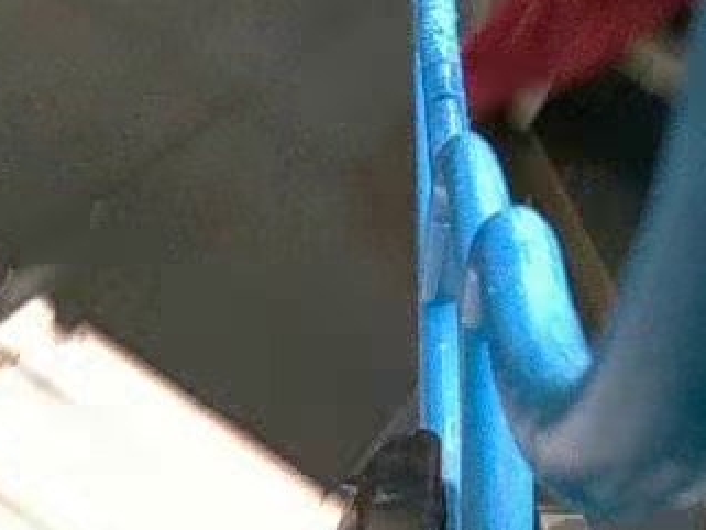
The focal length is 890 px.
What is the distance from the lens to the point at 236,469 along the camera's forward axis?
92.7 centimetres

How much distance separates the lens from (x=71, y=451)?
903 mm

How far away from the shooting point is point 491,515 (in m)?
0.068

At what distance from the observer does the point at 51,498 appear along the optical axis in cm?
86.5

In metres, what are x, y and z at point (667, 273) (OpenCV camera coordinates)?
(0.020, 0.001, 0.057)

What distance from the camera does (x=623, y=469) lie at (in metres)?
0.058

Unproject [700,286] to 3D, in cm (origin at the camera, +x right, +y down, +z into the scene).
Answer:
(2.2, 0.1, 5.5)

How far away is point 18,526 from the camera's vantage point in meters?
0.838

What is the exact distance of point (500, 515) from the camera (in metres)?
0.068

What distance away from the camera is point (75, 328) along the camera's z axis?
3.239 feet

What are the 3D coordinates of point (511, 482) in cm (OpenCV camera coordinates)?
(1.2, 1.7, 6.7)

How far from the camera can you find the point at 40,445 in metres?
0.898
